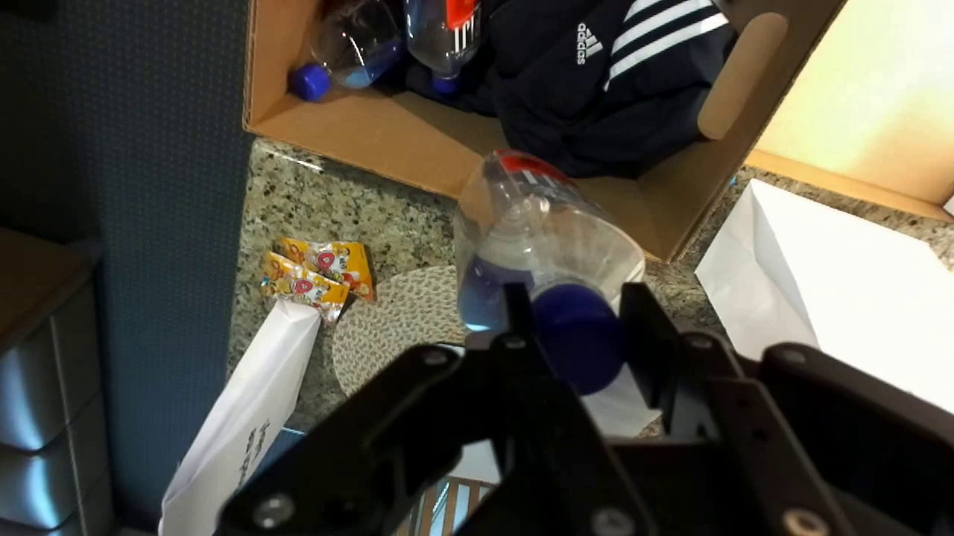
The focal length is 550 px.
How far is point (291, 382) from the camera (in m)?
0.750
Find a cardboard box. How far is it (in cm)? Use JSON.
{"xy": [402, 136], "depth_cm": 53.0}
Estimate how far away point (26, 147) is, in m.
1.775
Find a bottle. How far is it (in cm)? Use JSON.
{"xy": [355, 38], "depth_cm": 51.7}
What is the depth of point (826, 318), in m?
0.450
